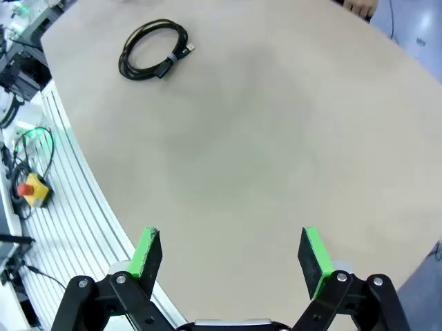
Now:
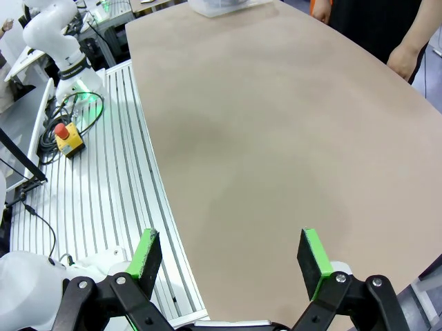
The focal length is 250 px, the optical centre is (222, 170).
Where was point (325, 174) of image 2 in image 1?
[294, 194]
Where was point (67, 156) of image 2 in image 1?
[41, 206]
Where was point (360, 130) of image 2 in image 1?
[326, 122]
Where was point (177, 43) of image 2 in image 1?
[95, 50]
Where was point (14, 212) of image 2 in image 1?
[22, 276]
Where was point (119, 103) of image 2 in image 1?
[65, 129]
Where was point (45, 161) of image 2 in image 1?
[24, 215]
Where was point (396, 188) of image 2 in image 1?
[376, 189]
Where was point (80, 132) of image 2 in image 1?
[42, 177]
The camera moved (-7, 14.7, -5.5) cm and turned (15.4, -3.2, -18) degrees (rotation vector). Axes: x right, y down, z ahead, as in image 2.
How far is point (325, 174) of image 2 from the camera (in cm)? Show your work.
Match in image 1: (294, 194)
Lens distortion: too large to triangulate
Depth by eye ≈ 36.4 cm
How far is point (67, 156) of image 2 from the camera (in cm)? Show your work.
Match in image 1: (41, 206)
Lens distortion: too large to triangulate
Depth by eye ≈ 67.2 cm
